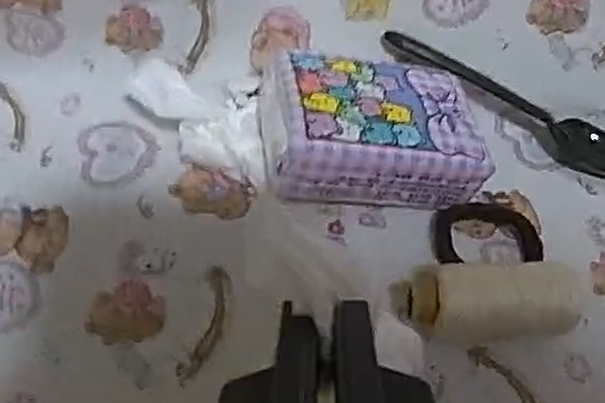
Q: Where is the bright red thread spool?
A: The thread spool is cream rather than red, and it is at the lower right.
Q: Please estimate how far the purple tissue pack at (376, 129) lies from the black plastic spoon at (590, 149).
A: About 10.5 cm
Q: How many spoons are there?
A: Just one
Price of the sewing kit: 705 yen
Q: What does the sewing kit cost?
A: The sewing kit costs 705 yen.
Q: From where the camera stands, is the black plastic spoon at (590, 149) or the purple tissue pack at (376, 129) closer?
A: The purple tissue pack
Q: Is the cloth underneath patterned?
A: Yes, it is printed with bears, hearts and other designs.
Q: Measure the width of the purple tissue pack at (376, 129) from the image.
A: About 7.6 cm
